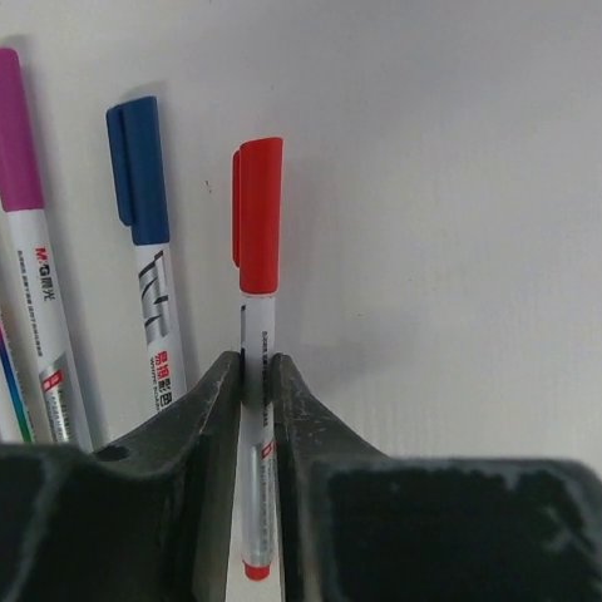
If image x increased to the left instead, would the x of the red-capped pen at (257,213) minus the x of the purple-capped pen at (5,132) be negative or positive? Answer: Negative.
After rotating the frame by 180°, which direction from the red-capped pen at (257,213), left or right, would you look to find the purple-capped pen at (5,132)? Answer: Right.
